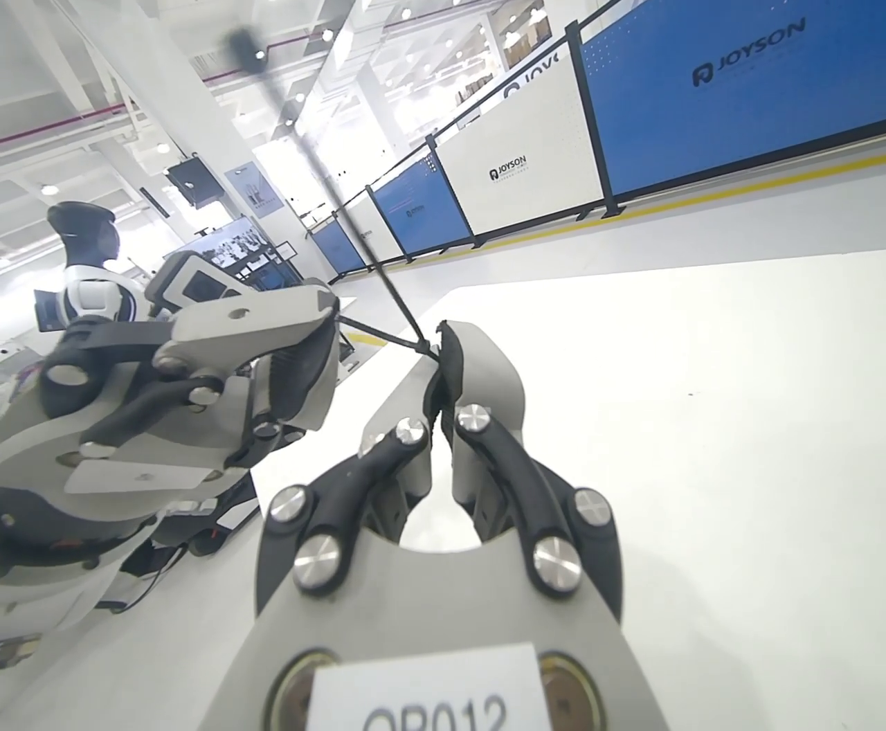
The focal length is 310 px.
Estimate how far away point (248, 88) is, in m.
3.914
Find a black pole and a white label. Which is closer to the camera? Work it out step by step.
Black pole: pixel (573, 34), depth: about 177.5 cm
White label: pixel (490, 689), depth: about 4.3 cm
Comparison: 4.3 < 177.5
Answer: white label
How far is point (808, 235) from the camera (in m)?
1.258
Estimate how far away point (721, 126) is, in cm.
164.2
